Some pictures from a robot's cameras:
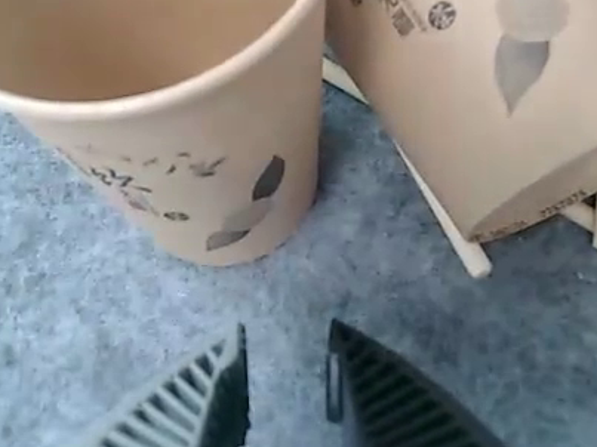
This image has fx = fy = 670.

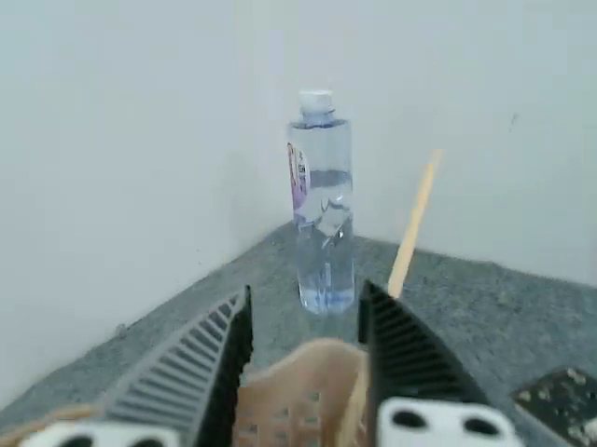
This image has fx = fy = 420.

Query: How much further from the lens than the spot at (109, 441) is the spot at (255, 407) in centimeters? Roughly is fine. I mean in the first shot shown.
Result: Approx. 6 centimetres
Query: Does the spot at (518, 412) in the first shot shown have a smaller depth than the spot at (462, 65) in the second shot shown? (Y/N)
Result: Y
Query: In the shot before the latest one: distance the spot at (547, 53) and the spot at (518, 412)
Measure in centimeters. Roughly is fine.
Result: Approx. 8 centimetres
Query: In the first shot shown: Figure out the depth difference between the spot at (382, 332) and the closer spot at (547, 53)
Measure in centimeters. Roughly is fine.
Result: Approx. 4 centimetres
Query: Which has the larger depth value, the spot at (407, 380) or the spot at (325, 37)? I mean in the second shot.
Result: The spot at (325, 37)
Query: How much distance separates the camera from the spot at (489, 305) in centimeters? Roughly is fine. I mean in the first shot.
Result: Approx. 16 centimetres
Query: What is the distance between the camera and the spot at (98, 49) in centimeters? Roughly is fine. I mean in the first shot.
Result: Approx. 16 centimetres
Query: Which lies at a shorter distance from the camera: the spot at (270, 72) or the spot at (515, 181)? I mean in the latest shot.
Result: The spot at (515, 181)
